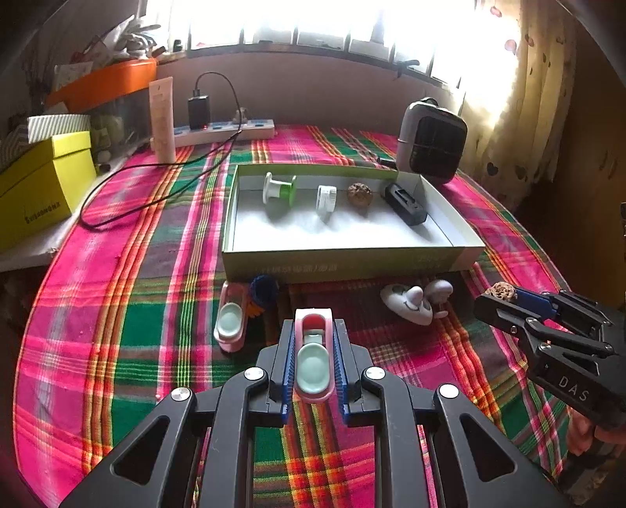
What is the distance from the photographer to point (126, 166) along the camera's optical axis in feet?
1.06

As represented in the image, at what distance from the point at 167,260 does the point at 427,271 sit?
0.23 metres

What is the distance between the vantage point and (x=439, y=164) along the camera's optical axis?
13.17 inches

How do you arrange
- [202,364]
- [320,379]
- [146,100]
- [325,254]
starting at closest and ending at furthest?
[320,379]
[202,364]
[325,254]
[146,100]

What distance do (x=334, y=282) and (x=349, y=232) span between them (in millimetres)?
67

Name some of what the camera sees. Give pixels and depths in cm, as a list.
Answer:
- white spool (327,197): 23.7 cm
- open green-sided box (344,258): 17.1 cm
- white smiley toy (407,305): 15.8 cm
- heater (432,141): 30.9 cm
- green-and-white spool (279,188): 23.7 cm

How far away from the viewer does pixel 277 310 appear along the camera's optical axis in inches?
6.64

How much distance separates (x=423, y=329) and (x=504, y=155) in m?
0.83

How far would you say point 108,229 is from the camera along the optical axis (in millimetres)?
203

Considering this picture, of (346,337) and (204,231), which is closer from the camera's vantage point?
(346,337)

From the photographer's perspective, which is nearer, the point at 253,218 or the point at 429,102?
the point at 253,218

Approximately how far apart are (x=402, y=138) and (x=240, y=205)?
0.27 meters

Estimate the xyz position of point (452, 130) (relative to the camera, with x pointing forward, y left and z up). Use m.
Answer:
(0.293, -0.222, 0.215)

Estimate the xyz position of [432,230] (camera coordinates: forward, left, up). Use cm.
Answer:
(26.1, -14.2, 4.2)

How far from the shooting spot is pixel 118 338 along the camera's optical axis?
129 millimetres

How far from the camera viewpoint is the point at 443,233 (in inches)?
10.24

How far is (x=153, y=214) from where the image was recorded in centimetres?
22.7

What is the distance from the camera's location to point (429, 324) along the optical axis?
0.524 feet
